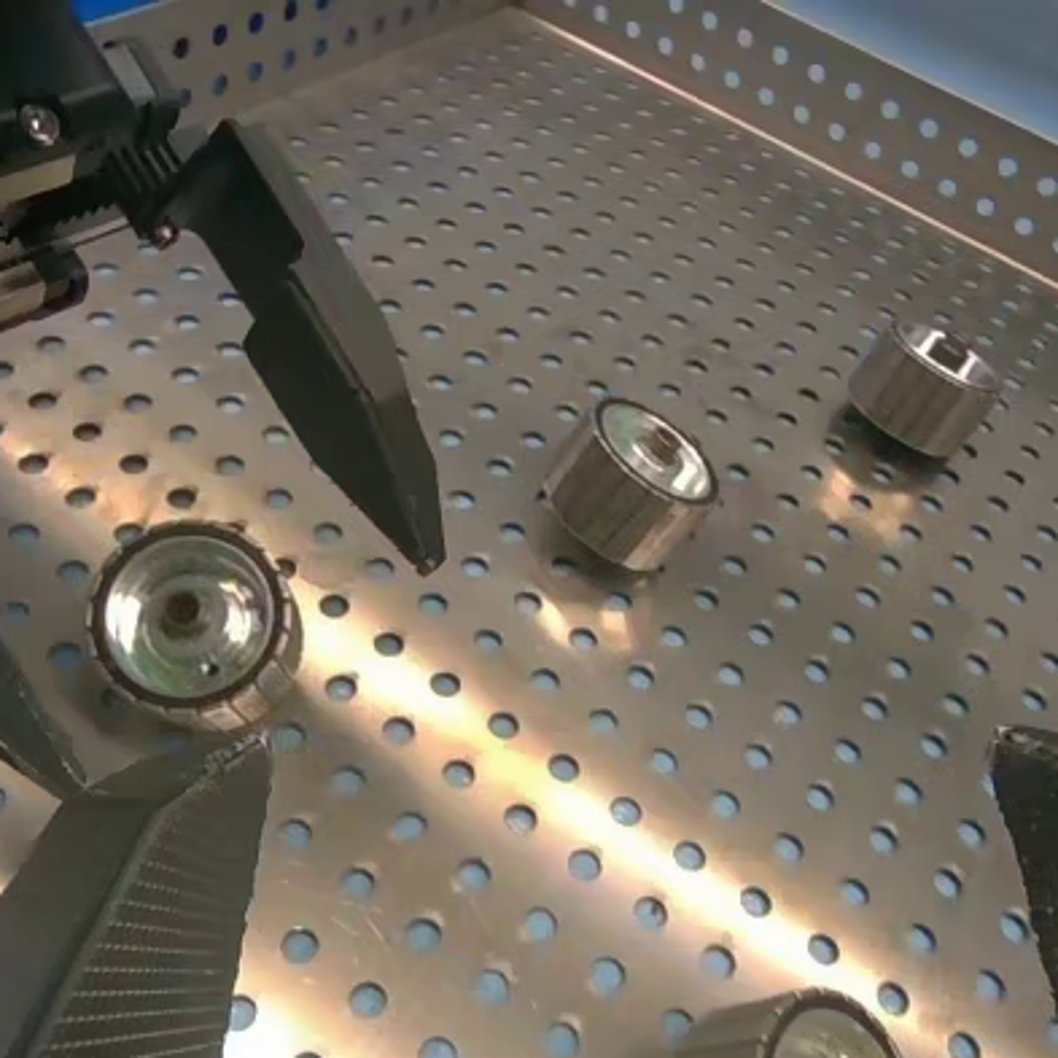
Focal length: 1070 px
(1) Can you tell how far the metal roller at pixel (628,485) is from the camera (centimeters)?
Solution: Approximately 24.9 centimeters.
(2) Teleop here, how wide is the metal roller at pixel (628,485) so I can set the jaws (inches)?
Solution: It's about 1.4 inches across.
